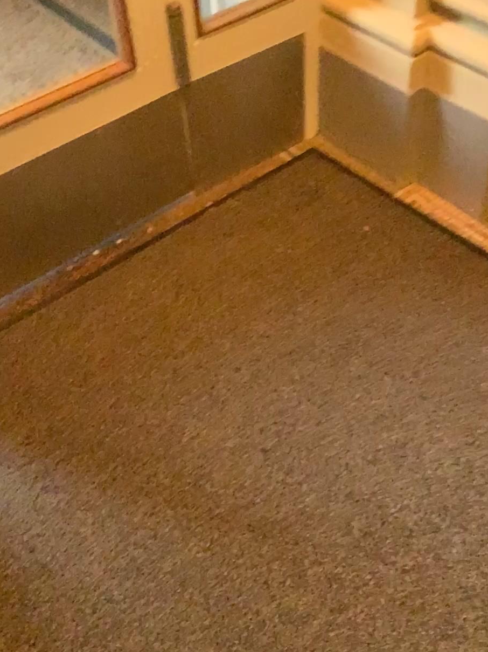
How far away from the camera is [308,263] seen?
202 centimetres

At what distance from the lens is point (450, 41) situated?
1.88m

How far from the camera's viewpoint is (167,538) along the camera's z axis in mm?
1548

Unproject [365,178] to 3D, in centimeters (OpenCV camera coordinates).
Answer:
(32, -39, 224)

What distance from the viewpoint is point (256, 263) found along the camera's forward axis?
203cm

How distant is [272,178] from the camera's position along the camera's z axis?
2.25m

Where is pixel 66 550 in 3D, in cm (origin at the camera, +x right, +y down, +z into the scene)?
(-31, 39, 154)

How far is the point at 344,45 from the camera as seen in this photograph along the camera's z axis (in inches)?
80.6

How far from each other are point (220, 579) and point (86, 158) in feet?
3.12

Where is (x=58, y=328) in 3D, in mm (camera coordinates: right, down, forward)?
(-408, 4, 1927)

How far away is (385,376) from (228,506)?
0.43 metres

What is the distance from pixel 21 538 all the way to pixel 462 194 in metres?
1.26

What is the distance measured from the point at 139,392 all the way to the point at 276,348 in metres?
0.30

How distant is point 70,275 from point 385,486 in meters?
0.90

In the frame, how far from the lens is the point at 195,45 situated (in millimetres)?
1943

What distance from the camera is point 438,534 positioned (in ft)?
4.98

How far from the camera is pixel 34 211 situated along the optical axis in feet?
6.24

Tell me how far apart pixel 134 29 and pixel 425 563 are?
3.98ft
